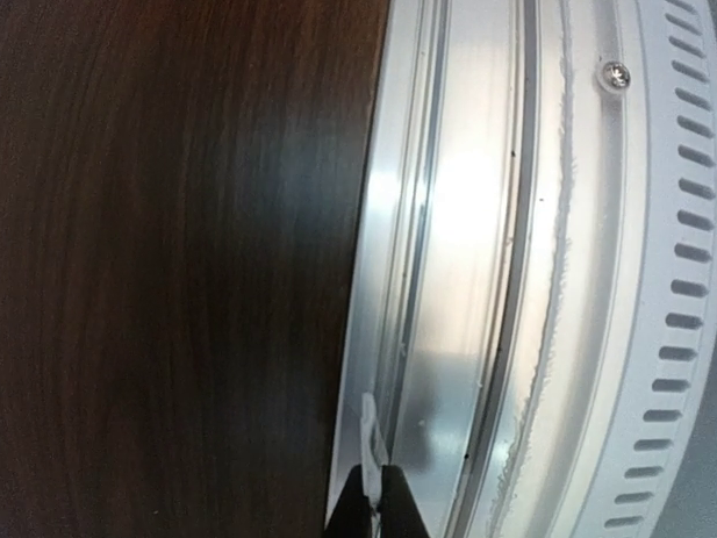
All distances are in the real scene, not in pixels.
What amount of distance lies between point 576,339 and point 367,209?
0.074 metres

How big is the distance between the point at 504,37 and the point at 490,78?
0.055 feet

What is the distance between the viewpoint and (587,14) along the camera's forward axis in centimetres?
9.9

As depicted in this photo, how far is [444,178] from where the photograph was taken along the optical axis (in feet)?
0.358

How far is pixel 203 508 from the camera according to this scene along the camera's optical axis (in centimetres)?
12.3

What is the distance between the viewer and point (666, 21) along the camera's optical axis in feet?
0.307

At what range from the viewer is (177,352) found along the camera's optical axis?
12.1cm

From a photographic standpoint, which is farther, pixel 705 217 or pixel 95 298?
pixel 95 298

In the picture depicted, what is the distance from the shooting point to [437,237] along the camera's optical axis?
0.110m

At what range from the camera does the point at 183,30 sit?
118mm

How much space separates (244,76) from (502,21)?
8.7cm

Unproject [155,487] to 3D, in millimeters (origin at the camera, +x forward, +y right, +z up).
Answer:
(125, -82, -86)

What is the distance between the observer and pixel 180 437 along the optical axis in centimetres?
12.2

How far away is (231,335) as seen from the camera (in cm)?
11.8

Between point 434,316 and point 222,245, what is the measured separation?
6.8 cm

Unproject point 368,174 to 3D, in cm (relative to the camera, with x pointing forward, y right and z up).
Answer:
(11.2, 0.3, 2.7)

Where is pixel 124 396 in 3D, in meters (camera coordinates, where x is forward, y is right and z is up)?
(0.125, -0.089, -0.047)

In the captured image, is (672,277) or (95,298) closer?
(672,277)

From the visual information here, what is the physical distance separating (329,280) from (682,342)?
0.119 metres

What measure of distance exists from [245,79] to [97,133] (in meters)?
0.065

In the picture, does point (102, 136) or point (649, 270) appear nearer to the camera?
point (649, 270)
